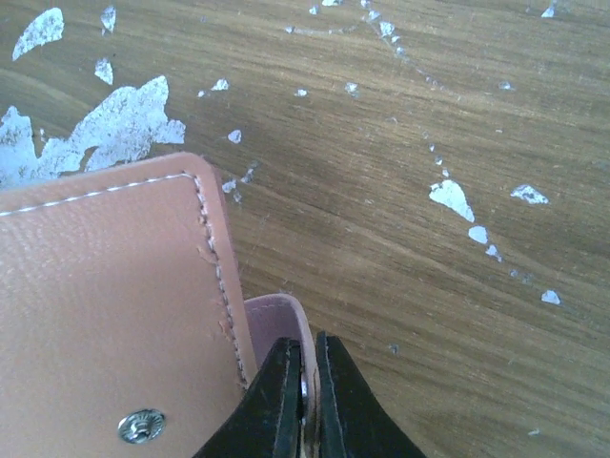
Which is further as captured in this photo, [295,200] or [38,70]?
[38,70]

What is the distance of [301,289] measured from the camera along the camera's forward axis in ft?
0.364

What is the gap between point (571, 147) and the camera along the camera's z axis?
94 mm

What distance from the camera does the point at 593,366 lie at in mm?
91

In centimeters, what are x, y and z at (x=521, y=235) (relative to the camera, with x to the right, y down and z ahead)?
(5.6, 0.1, 9.6)

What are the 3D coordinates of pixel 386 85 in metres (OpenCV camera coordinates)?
(0.023, -0.042, 0.107)

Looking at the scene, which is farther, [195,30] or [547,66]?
[195,30]

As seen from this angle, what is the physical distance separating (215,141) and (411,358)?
8.8 cm

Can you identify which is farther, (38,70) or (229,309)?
(38,70)

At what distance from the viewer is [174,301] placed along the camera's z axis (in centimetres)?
8.2

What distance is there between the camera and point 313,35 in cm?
11.3

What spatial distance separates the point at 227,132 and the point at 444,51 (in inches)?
2.70

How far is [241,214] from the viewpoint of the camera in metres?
0.117

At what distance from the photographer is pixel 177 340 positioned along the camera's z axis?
0.084 m

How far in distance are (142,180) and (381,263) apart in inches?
2.56

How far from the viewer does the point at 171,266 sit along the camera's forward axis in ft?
0.267

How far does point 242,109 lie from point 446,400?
104 mm

